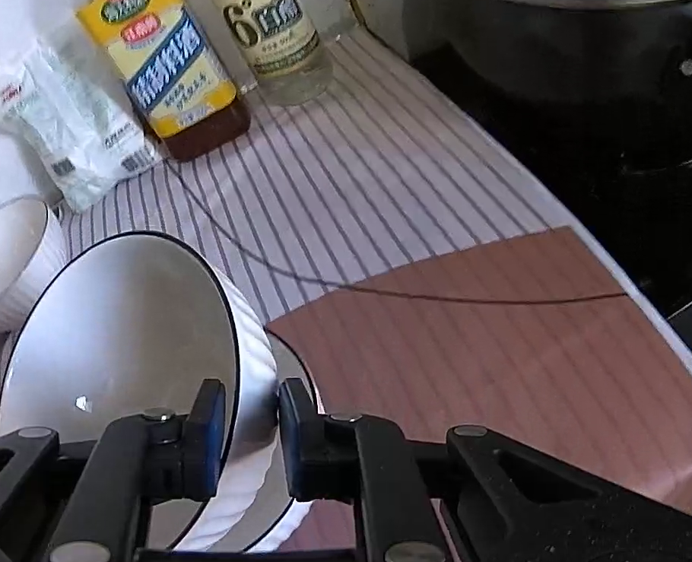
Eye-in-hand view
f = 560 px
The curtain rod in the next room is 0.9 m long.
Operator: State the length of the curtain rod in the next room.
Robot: The curtain rod is 0.9 m long.
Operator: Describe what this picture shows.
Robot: A black gripper holds the rim of a white, dark-edged bowl over a striped surface, with other white dishware, a plastic packet and two labelled bottles nearby and a dark pot at the upper right.
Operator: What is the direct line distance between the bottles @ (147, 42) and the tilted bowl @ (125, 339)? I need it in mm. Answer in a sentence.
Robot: They're about 271mm apart.
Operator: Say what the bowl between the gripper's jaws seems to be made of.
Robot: It seems to be made of glazed ceramic.
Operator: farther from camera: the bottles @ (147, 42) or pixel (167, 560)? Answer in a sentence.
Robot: The bottles @ (147, 42) lies farther out.
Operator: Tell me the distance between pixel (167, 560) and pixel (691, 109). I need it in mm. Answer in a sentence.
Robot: That's roughly 345mm.
